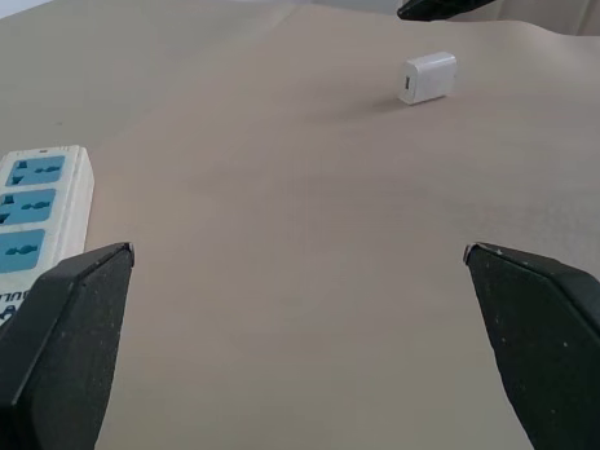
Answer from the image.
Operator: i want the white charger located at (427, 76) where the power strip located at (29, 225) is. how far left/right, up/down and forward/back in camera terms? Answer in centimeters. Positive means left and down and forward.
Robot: [+27.6, +13.2, -17.8]
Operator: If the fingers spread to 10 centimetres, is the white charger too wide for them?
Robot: no
